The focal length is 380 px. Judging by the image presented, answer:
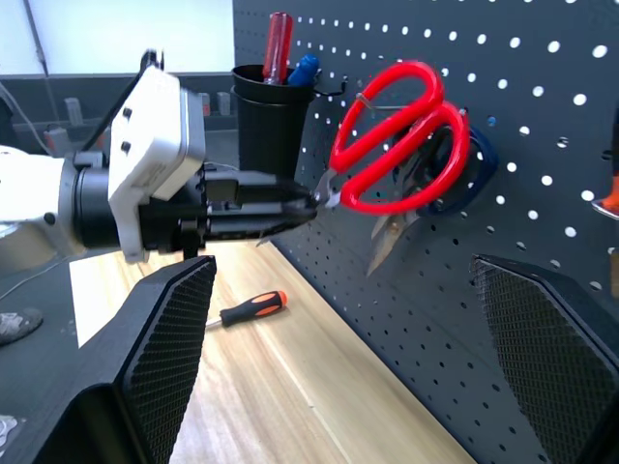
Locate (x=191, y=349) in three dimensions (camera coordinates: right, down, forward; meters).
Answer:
(-0.025, 0.026, 0.084)

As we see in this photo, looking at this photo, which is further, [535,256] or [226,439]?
[226,439]

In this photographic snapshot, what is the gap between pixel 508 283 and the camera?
8.8 centimetres

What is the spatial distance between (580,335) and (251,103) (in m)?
0.384

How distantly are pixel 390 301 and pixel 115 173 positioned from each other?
1.017ft

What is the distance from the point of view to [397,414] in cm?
35.9

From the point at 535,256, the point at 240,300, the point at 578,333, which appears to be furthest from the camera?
the point at 240,300

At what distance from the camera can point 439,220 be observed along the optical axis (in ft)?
0.994

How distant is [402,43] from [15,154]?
27.1 centimetres

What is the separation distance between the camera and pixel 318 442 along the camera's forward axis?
1.094 feet

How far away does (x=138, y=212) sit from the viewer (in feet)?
0.699

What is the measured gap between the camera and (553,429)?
0.071 meters

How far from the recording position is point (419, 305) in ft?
1.233

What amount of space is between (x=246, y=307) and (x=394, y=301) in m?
0.173

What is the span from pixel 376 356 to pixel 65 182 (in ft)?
1.204

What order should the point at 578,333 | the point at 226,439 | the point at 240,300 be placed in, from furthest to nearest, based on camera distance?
the point at 240,300
the point at 226,439
the point at 578,333

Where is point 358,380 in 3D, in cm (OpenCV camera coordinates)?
(5.5, 15.3, 38.8)

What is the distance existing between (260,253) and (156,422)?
0.506 metres

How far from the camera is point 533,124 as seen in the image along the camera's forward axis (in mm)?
221

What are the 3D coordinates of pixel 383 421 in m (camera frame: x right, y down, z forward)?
(0.073, 0.178, 0.353)

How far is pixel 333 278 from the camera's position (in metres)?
0.508

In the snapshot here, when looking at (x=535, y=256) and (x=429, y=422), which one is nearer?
(x=535, y=256)
